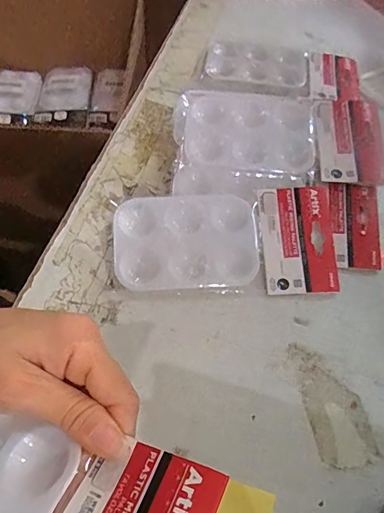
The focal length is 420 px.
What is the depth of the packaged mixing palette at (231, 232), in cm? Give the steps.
Endpoints: (113, 254), (332, 238)
True span ≈ 19.4 cm
Span in pixels = sqrt((332 - 113)^2 + (254 - 238)^2) = 220 px
Distance = focal length * true span / span in pixels = 420 * 19.4 / 220 = 37.0 cm
